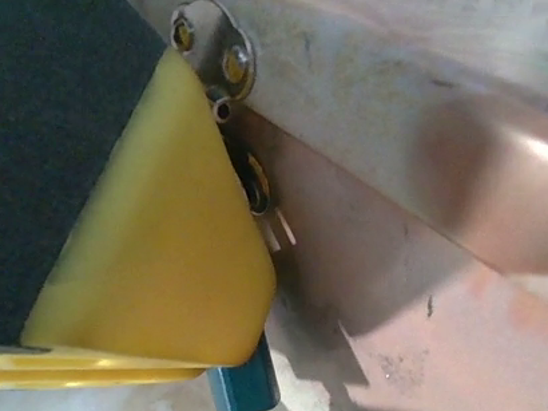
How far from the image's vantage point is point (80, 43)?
5.3 centimetres

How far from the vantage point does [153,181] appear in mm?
54

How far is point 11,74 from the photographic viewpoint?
4.8 centimetres

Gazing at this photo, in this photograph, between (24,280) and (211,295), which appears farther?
(211,295)

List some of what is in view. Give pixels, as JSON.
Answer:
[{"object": "small riveted hasp plate", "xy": [213, 44]}]

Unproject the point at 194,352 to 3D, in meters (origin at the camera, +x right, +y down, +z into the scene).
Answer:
(-0.010, 0.018, 0.064)

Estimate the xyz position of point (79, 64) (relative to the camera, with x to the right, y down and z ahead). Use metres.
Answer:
(-0.019, -0.014, 0.052)

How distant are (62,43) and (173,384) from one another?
5.52 inches

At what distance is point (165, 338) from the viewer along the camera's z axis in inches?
2.31

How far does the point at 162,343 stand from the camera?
59 millimetres

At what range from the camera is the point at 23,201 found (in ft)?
0.153

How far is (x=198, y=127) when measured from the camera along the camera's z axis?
0.195 ft

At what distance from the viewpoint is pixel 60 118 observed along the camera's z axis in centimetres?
5.0

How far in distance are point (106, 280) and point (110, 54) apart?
23 millimetres
